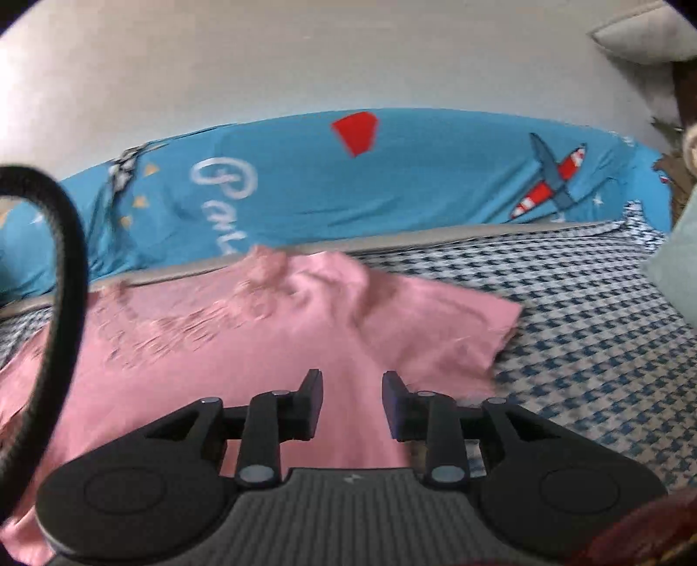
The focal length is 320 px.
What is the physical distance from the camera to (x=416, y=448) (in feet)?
0.69

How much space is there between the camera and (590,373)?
0.770 ft

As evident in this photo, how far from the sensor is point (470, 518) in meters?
0.04

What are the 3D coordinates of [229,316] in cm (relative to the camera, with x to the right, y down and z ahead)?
(-12.1, 1.5, 31.0)

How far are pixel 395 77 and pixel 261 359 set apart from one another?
426 mm

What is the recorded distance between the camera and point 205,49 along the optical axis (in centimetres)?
33.6

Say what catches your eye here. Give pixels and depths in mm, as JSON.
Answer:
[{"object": "pink shirt", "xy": [244, 348], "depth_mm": 280}, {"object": "checked bed", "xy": [588, 314], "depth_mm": 289}]

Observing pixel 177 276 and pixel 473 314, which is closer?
pixel 473 314

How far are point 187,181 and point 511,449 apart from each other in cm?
44.1

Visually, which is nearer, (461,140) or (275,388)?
(275,388)

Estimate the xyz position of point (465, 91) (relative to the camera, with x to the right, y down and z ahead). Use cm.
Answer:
(17.7, -32.8, 41.3)

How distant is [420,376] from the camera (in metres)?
0.25

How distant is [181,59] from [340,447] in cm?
53.5

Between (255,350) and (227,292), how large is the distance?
0.303 ft

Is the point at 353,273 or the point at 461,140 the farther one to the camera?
the point at 461,140

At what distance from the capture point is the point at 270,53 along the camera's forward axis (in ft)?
1.18

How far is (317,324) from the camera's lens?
0.29 metres

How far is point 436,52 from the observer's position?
0.38 m
